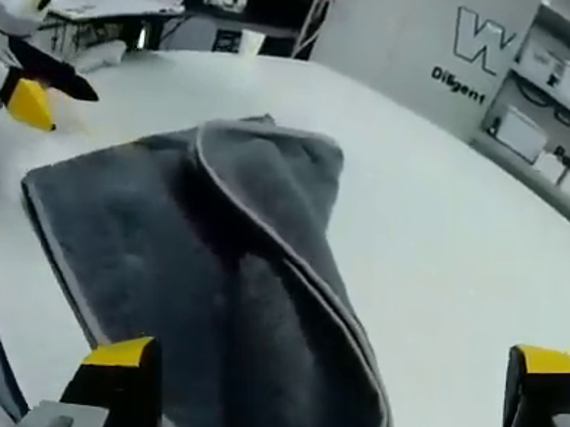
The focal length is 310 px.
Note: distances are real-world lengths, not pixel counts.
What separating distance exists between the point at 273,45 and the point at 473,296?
9.381 ft

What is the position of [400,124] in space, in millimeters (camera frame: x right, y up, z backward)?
(310, 244, -775)

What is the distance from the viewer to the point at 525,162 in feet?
5.51

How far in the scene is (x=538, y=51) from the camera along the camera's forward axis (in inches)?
53.57

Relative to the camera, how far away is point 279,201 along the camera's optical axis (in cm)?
22.9

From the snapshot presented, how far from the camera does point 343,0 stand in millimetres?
2329

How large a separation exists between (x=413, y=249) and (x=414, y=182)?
191 millimetres

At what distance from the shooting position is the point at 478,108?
84.42 inches

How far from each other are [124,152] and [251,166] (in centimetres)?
14.2

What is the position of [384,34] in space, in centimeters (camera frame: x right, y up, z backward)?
(84.2, 161.1, -232.0)

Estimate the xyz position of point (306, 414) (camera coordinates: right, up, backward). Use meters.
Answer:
(0.008, -0.099, -0.128)

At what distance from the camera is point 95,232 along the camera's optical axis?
0.20 m

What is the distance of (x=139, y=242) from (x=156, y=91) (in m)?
0.36

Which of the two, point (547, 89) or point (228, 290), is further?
point (547, 89)

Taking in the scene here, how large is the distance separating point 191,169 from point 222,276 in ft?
0.44

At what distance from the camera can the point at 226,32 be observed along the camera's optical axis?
6.692ft

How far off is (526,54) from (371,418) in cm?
239.4

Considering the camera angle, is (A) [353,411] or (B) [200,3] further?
(B) [200,3]

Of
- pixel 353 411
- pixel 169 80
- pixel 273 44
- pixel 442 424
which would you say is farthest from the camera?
pixel 273 44

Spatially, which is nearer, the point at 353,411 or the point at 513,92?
the point at 353,411

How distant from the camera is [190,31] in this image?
1940mm

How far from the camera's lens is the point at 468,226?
0.42m

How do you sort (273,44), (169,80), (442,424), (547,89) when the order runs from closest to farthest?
(442,424)
(169,80)
(547,89)
(273,44)
